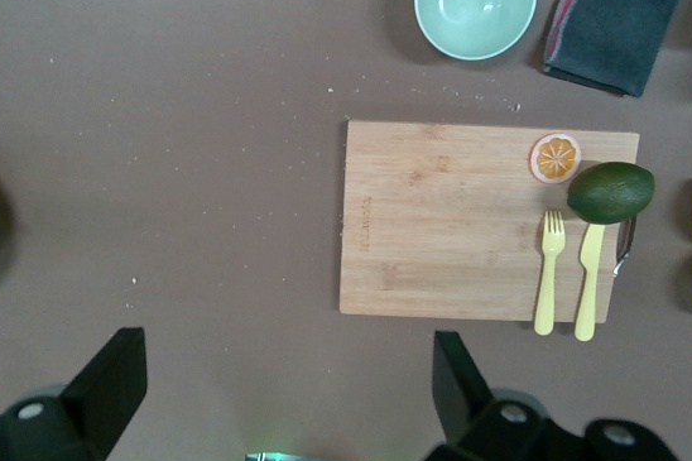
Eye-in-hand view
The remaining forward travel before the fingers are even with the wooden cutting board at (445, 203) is 39.7cm.
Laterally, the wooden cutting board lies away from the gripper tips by 15.1cm right.
